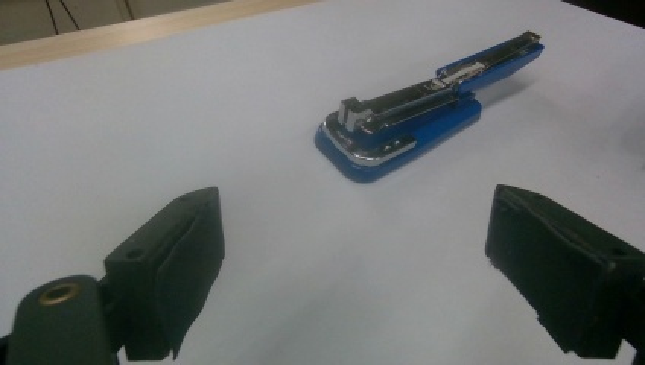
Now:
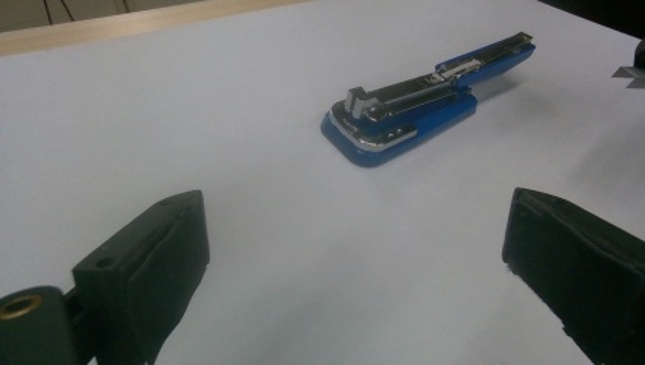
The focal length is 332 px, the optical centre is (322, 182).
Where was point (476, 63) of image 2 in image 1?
[480, 66]
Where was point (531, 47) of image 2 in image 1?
[539, 47]
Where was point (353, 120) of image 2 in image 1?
[347, 133]
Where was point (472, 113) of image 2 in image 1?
[476, 120]
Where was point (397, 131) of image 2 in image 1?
[395, 143]
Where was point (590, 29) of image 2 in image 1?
[604, 24]
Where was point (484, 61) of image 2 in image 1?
[488, 64]
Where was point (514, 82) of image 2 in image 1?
[523, 84]
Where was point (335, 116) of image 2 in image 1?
[328, 128]
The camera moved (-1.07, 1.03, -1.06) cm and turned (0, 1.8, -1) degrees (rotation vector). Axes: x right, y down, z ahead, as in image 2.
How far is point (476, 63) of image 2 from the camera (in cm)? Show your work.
In image 1: (480, 66)
Lens distortion: small
Corrected for the turn = (480, 66) rotated by (0, -1.8, 1) degrees = (469, 70)
Shift in x = 469 - 476 = -7 px, too small to triangulate
Depth ≈ 27.2 cm
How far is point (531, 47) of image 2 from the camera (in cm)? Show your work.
In image 1: (539, 47)
Lens distortion: small
Corrected for the turn = (539, 47) rotated by (0, -1.8, 1) degrees = (527, 53)
Shift in y = 53 - 47 = 6 px, too small to triangulate
Depth ≈ 29.6 cm
